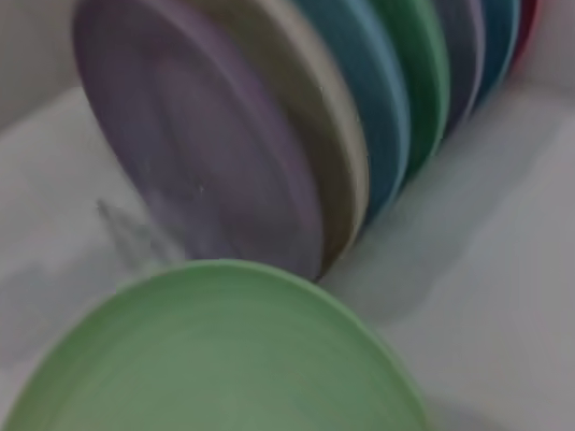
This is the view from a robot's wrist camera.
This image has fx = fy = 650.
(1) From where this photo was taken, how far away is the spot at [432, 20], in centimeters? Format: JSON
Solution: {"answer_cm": 32.1}
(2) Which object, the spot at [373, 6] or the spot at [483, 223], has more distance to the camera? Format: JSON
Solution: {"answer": "spot at [483, 223]"}
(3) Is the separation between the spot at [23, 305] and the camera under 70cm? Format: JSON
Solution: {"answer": true}
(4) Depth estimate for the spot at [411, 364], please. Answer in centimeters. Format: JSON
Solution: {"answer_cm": 33.7}
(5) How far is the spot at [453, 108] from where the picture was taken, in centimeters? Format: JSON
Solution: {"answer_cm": 37.1}
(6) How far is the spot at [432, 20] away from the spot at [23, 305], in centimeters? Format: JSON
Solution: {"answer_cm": 33.9}
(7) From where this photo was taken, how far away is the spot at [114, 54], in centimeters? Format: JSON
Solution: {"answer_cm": 35.7}
